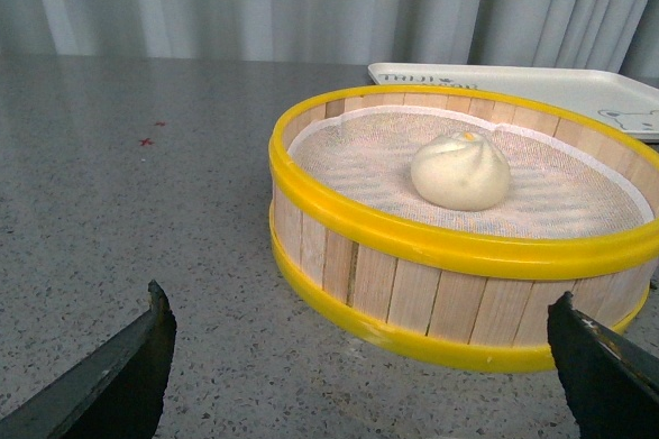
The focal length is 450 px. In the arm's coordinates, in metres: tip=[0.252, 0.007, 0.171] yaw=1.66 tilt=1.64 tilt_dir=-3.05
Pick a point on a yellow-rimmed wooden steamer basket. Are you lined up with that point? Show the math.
Yellow-rimmed wooden steamer basket: at (452, 291)
Going straight down, the gripper lands: below the image
Gap right in the image ≈ 0.046 m
Gap up in the image ≈ 0.065 m
Image right, in the arm's axes = (cos(yaw), sin(yaw)) = (cos(1.66), sin(1.66)) = (-0.089, 0.996)
Image up, in the arm's axes = (-sin(yaw), cos(yaw)) = (-0.996, -0.089)
Move = gap right · image right + gap up · image up = 0.046 · (-0.089, 0.996) + 0.065 · (-0.996, -0.089) = (-0.069, 0.040) m
New position = tip + move = (0.252, 0.007) + (-0.069, 0.040) = (0.183, 0.047) m
Length of the move = √((-0.069)² + 0.040²) = 0.080 m
Lined up (within 0.02 m)? 0.080 ≥ 0.02, so no
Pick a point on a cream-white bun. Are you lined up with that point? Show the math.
Cream-white bun: at (460, 172)
Going straight down, the gripper lands: below the image
Gap right in the image ≈ 0.072 m
Gap up in the image ≈ 0.155 m
Image right, in the arm's axes = (cos(yaw), sin(yaw)) = (cos(1.66), sin(1.66)) = (-0.089, 0.996)
Image up, in the arm's axes = (-sin(yaw), cos(yaw)) = (-0.996, -0.089)
Move = gap right · image right + gap up · image up = 0.072 · (-0.089, 0.996) + 0.155 · (-0.996, -0.089) = (-0.161, 0.058) m
New position = tip + move = (0.252, 0.007) + (-0.161, 0.058) = (0.091, 0.065) m
Length of the move = √((-0.161)² + 0.058²) = 0.171 m
Lined up (within 0.02 m)? 0.171 ≥ 0.02, so no
